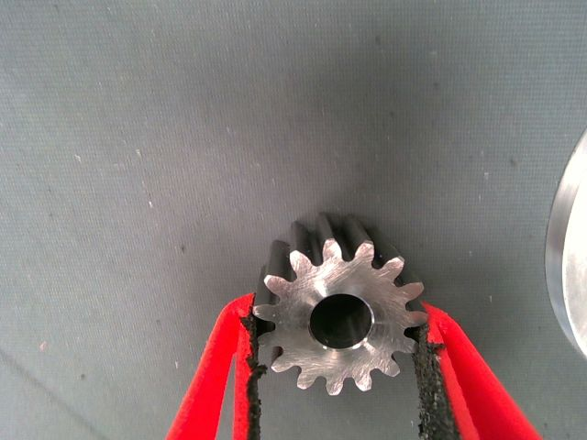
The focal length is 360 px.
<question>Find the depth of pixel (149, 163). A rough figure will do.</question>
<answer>10 centimetres.</answer>
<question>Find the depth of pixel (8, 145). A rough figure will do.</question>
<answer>10 centimetres.</answer>
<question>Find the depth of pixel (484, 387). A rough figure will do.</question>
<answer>7 centimetres.</answer>
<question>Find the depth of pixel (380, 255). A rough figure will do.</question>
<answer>9 centimetres.</answer>
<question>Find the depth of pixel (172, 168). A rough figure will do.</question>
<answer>10 centimetres.</answer>
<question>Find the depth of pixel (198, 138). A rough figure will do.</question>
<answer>10 centimetres.</answer>
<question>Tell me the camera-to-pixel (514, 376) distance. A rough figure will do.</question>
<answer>12 centimetres.</answer>
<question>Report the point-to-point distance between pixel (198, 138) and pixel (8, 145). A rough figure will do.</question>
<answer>5 centimetres.</answer>
